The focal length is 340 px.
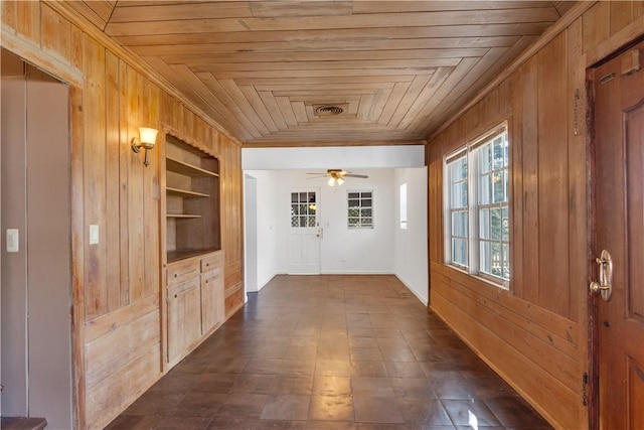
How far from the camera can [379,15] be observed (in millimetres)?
1910

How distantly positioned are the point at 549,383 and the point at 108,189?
305 cm

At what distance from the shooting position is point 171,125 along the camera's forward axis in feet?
9.95

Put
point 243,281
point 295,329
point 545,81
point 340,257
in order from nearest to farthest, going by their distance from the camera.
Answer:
point 545,81
point 295,329
point 243,281
point 340,257

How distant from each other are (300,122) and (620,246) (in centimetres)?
323

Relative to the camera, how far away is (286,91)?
3.06 metres

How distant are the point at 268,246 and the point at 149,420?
16.4 feet

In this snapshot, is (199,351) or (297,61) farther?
(199,351)

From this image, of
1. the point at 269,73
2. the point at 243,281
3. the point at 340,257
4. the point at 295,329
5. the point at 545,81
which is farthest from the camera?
the point at 340,257

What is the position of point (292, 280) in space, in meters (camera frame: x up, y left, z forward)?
(-1.39, 0.63, 7.22)

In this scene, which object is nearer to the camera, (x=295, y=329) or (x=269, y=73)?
(x=269, y=73)

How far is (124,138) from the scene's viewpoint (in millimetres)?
2373

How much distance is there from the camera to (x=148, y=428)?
2.12m

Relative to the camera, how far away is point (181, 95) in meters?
3.09

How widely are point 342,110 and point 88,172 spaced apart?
2411 millimetres

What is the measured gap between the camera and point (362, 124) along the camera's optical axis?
4156 millimetres

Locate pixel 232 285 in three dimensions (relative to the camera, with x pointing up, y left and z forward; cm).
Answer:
(-99, 125, 475)

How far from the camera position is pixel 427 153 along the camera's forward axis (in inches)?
195

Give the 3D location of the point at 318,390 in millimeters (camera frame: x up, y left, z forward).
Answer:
(-1316, 26, 2551)

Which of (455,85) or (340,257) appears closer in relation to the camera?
(455,85)

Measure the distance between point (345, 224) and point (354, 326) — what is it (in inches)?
161

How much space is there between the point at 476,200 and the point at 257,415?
2.69 metres

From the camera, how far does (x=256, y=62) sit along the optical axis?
97.9 inches
